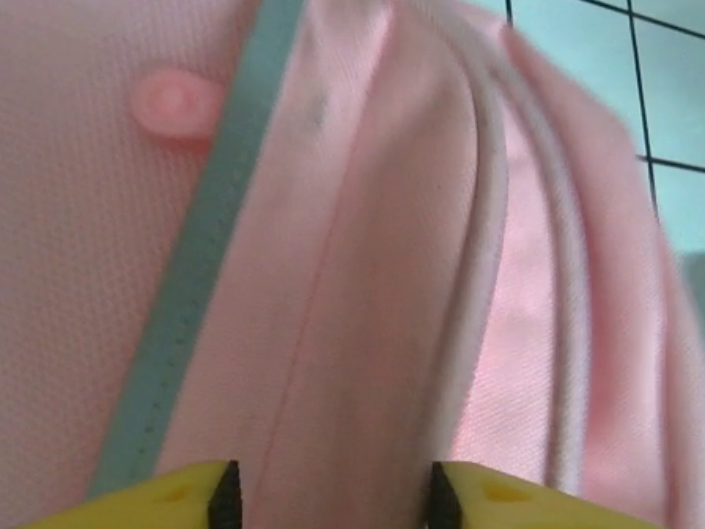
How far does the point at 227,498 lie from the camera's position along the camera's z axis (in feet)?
0.283

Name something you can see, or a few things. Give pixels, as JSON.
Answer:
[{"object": "grey strip", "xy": [202, 246]}]

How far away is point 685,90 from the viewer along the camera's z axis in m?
0.416

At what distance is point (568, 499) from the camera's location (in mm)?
78

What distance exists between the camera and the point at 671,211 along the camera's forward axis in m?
0.386

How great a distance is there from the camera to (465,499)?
7.9cm

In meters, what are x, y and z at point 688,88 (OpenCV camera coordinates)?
(0.221, -0.116, 0.418)

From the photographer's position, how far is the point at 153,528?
6.9 centimetres

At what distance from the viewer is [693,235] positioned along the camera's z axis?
0.390 metres

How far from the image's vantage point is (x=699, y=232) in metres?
0.394

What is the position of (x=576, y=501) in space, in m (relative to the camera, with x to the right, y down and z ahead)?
(0.028, 0.029, 0.078)
